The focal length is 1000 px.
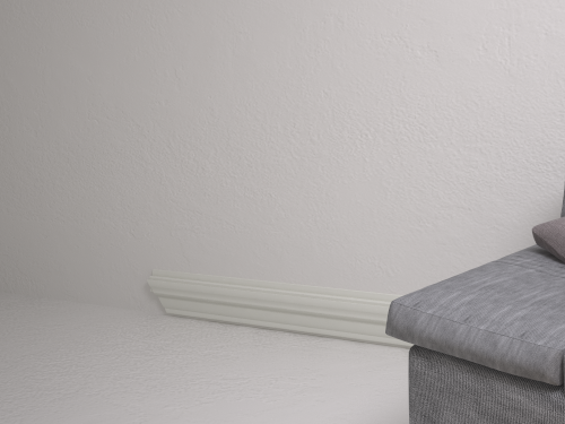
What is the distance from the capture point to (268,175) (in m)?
3.89

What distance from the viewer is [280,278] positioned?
393 cm

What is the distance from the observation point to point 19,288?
4992mm

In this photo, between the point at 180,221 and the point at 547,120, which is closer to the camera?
the point at 547,120

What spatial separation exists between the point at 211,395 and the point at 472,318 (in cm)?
137

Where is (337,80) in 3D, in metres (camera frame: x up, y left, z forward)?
(0.47, -0.20, 3.61)

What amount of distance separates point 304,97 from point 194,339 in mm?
1018

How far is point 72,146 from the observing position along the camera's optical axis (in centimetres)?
459

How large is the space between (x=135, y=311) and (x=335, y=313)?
3.61 ft

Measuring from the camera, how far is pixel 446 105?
3.33m

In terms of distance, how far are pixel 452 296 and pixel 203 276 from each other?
2.12 m

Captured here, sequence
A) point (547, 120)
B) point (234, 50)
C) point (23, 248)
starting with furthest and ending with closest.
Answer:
point (23, 248) → point (234, 50) → point (547, 120)

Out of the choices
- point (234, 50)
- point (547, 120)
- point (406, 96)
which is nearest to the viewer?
point (547, 120)

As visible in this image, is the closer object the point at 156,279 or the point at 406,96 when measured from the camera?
the point at 406,96

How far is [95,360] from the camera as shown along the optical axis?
3.77 metres

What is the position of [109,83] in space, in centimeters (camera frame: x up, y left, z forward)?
(55, 72, 438)

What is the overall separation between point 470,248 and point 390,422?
0.75 m

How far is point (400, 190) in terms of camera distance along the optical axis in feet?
11.5

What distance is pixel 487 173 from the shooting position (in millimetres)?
3268

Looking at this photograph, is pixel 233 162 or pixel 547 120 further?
pixel 233 162

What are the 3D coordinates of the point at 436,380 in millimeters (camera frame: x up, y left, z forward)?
(-360, -328, 2127)

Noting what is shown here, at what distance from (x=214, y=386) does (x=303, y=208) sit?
79 cm

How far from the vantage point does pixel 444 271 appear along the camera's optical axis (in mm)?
3437
